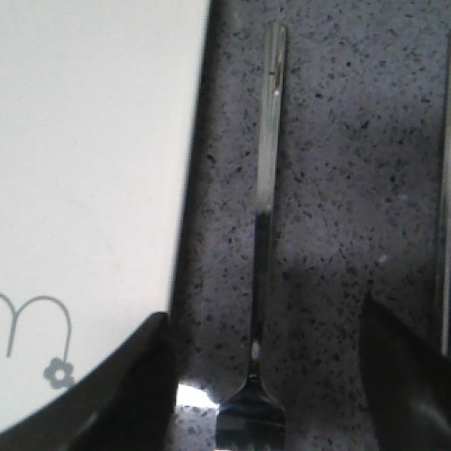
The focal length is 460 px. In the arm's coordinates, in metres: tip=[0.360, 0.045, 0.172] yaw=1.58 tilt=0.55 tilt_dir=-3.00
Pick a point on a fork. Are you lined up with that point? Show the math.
Fork: pixel (251, 420)
Going straight down, the gripper lands at: (280, 328)
Gap right in the image ~ -0.009 m
Gap up in the image ~ -0.028 m
Image right, in the arm's axes = (cos(yaw), sin(yaw)) = (cos(1.58), sin(1.58)) = (-0.009, 1.000)
Image up, in the arm's axes = (-sin(yaw), cos(yaw)) = (-1.000, -0.009)
Move = gap right * image right + gap up * image up = -0.009 * (-0.009, 1.000) + (-0.028) * (-1.000, -0.009) = (0.028, -0.009) m
New position = tip + move = (0.360, 0.045) + (0.028, -0.009) = (0.388, 0.036) m
Length of the move = sqrt(0.028**2 + (-0.009)**2) = 0.029 m
Lined up (within 0.02 m)? 0.029 >= 0.02, so no
